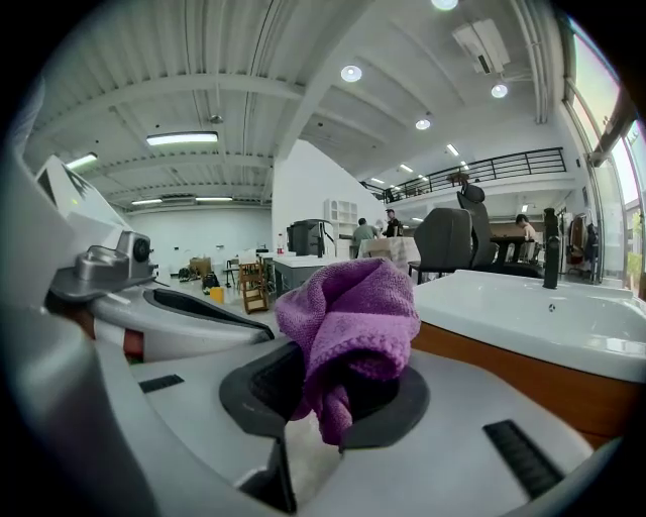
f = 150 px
| the spot at pixel (396,321) to the cloth at (353,318) dist | 2 centimetres |
| the spot at pixel (438,144) behind the cloth at (353,318) (depth) | 386 centimetres |
| the spot at pixel (284,191) camera distance | 305 centimetres |
| sensor-to-spot at pixel (330,272) distance | 10 centimetres |
